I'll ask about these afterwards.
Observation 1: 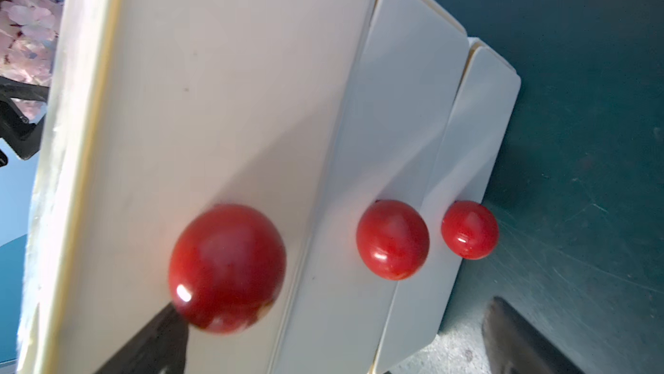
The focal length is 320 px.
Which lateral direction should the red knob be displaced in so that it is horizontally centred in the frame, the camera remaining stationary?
right
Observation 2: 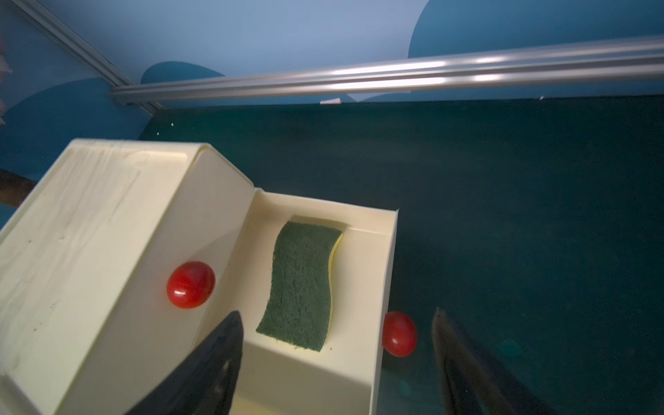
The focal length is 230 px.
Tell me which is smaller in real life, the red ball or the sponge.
the red ball
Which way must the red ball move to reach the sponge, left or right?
right
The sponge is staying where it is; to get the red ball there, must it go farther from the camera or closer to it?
farther
